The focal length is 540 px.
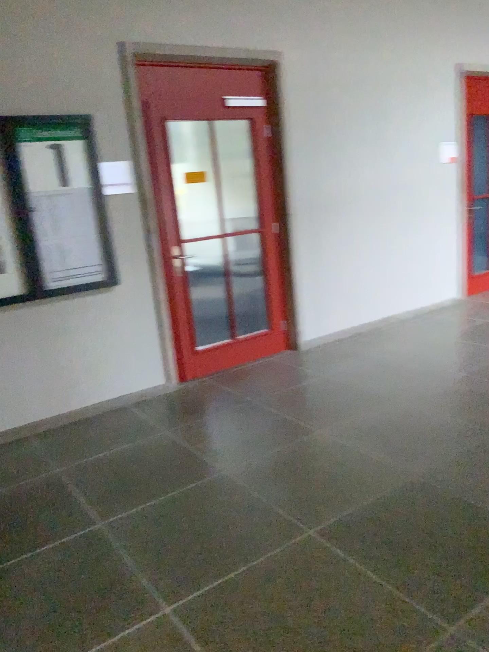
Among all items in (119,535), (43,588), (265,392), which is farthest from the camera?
(265,392)

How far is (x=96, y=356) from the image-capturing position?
386 cm

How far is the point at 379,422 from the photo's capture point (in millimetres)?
3242

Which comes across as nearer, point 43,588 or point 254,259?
point 43,588

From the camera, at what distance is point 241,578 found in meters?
2.06

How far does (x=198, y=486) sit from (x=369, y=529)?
0.88 m

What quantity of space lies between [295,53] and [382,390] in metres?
2.86

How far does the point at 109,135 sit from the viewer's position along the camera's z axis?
12.1 ft

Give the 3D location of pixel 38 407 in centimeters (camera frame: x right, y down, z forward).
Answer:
(-138, 60, 366)

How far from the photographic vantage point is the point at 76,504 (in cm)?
268

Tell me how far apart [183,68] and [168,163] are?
70 centimetres

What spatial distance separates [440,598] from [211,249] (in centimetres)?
321

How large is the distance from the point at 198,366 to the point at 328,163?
7.08 ft

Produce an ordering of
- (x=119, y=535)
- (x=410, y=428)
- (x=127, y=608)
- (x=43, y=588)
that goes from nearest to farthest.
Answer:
(x=127, y=608), (x=43, y=588), (x=119, y=535), (x=410, y=428)

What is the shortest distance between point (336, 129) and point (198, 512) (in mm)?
3639

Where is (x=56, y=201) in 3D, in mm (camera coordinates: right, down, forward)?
(-1221, -767, 3535)

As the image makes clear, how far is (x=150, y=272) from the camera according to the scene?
4074 millimetres

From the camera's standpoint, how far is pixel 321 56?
4.66 meters

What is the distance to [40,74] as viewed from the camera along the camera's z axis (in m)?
3.39

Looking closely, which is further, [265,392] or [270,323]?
[270,323]

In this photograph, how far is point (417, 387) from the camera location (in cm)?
370

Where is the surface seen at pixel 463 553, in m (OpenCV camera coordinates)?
(0.84, 0.90, 2.08)

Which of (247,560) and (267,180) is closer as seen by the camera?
(247,560)
